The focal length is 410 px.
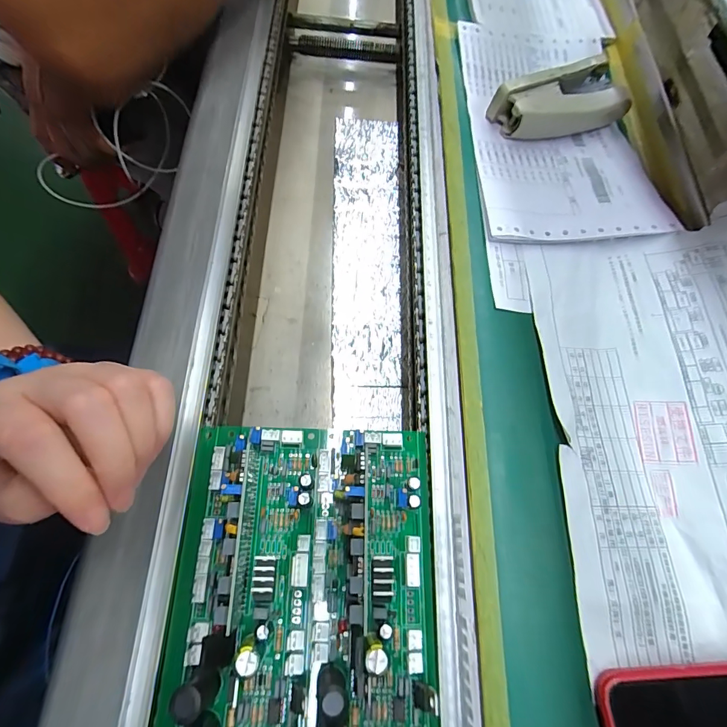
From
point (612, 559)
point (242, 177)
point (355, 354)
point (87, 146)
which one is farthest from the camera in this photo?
point (87, 146)

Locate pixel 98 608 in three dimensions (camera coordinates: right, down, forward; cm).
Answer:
(-12.9, 11.9, 19.9)

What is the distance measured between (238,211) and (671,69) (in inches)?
21.44

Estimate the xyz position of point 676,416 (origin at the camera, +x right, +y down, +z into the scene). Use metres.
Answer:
(0.191, 0.032, 0.250)

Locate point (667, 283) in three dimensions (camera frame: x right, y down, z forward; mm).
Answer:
(207, -55, 279)

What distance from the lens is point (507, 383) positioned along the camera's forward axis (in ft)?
0.839

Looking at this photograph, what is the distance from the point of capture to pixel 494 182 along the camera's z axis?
0.310 m

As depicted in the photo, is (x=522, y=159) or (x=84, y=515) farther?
(x=522, y=159)

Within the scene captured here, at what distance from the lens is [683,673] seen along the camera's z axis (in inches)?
7.63

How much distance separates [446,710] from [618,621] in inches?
3.93

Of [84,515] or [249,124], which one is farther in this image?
[249,124]

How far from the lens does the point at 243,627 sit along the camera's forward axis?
0.209m

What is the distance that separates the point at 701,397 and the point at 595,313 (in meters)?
0.080

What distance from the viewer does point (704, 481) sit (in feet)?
0.769

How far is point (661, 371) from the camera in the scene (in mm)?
262

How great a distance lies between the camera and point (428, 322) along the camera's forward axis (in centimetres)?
27.7

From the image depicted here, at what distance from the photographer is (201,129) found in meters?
0.316

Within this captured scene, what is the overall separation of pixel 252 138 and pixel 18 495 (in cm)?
29.9

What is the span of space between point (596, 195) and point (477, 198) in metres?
0.099

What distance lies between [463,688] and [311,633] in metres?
0.079

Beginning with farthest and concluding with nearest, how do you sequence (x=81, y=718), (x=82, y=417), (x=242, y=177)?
(x=242, y=177) → (x=81, y=718) → (x=82, y=417)

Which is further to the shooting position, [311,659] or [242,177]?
[242,177]

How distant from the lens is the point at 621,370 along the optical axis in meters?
0.269
